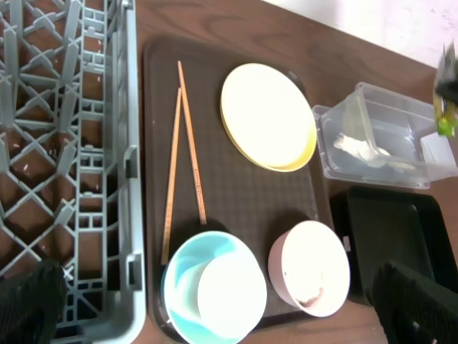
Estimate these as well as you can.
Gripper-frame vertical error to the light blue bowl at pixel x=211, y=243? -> Go 170 mm down.
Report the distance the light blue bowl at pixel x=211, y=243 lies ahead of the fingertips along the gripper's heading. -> Close to 218 mm.
